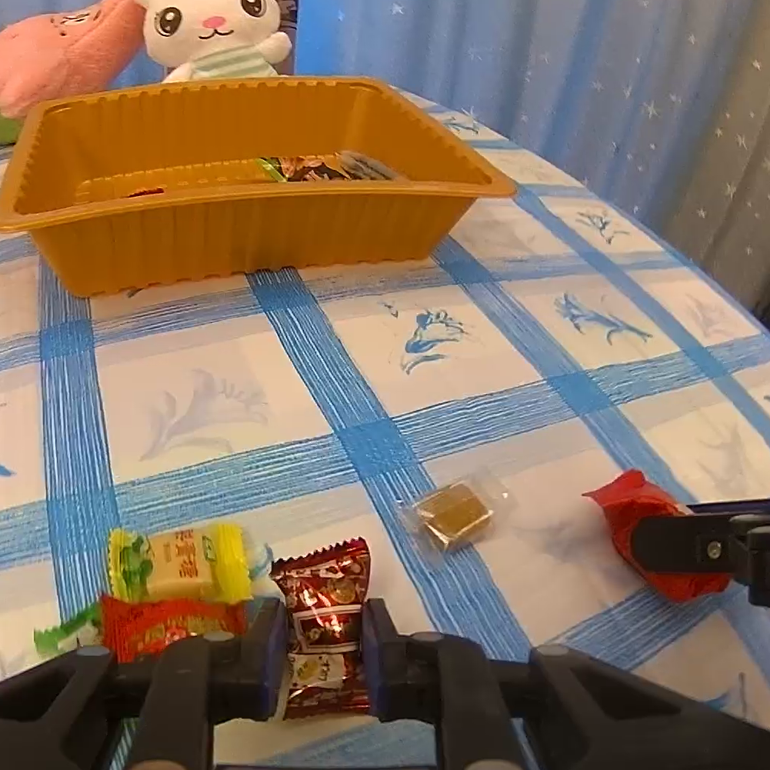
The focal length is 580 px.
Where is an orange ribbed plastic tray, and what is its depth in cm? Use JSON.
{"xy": [189, 139], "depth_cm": 37.4}
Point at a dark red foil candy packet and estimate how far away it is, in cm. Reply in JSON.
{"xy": [322, 588], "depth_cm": 15.7}
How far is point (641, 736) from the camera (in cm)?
6.1
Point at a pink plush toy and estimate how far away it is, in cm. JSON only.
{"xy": [48, 56], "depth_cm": 38.6}
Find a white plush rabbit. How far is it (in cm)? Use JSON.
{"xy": [207, 31], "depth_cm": 38.0}
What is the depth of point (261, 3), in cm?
38.1
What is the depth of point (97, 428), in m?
0.23
